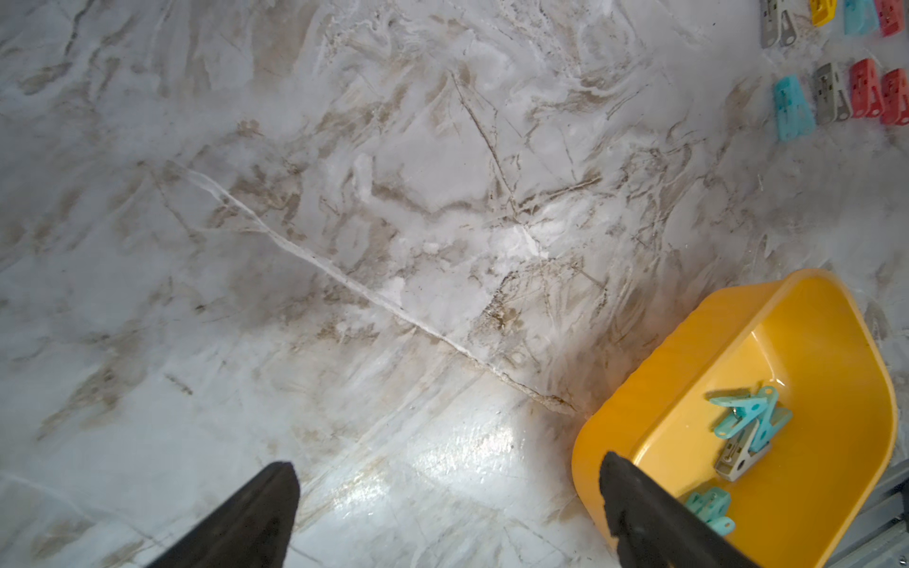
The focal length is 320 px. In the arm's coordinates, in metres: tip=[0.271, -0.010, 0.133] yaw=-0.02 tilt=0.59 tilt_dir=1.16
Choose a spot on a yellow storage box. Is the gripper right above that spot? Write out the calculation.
Yellow storage box: pixel (784, 334)
Going straight down, the gripper lands at: (404, 388)
Offset right in the picture: about 0.329 m
Offset up in the picture: about 0.031 m
Picture right, in the arm's axes = (cos(yaw), sin(yaw)) = (cos(-0.02), sin(-0.02)) = (1.000, -0.020)
Picture up, in the arm's axes = (-sin(yaw), cos(yaw)) = (0.020, 1.000)
Move = offset right * picture right + offset up * picture up = 0.329 * (1.000, -0.020) + 0.031 * (0.020, 1.000) = (0.330, 0.024) m
Goal = tip + move = (0.271, -0.010) + (0.330, 0.024) = (0.601, 0.014) m
Distance to move = sqrt(0.330^2 + 0.024^2) = 0.331 m
Lined up (within 0.02 m)? 0.331 >= 0.02, so no
